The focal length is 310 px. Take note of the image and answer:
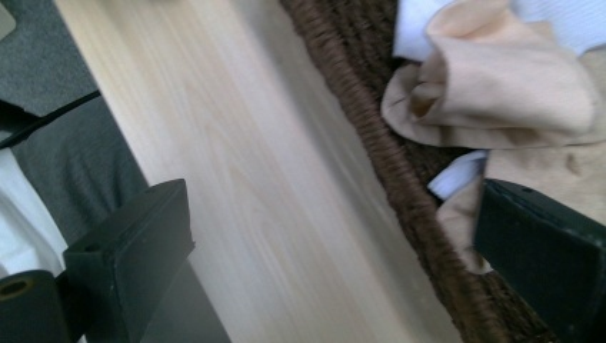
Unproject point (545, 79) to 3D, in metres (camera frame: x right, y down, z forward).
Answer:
(0.135, -0.051, 0.171)

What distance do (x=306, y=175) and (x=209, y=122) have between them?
0.310 ft

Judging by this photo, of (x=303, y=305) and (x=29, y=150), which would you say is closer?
(x=303, y=305)

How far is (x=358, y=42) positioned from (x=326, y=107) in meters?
0.057

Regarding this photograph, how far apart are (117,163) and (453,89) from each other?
35.7 centimetres

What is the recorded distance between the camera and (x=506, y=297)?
0.757 ft

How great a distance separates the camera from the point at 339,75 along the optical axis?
14.3cm

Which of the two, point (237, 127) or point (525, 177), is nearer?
point (525, 177)

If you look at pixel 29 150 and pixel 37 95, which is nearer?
pixel 29 150

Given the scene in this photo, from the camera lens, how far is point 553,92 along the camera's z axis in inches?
6.70

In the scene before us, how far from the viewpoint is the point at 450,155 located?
0.234 meters

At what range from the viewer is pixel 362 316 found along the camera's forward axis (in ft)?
0.822

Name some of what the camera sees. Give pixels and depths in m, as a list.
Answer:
- wicker wall [379, 150]: 0.148 m
- beige cloth [502, 79]: 0.169 m

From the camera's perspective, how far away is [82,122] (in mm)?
366

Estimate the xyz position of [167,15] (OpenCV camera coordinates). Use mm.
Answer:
(-117, -136, 269)

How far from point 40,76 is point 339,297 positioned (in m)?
1.267

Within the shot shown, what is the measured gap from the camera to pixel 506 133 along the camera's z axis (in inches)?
8.31

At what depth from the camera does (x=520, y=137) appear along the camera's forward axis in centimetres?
21.0
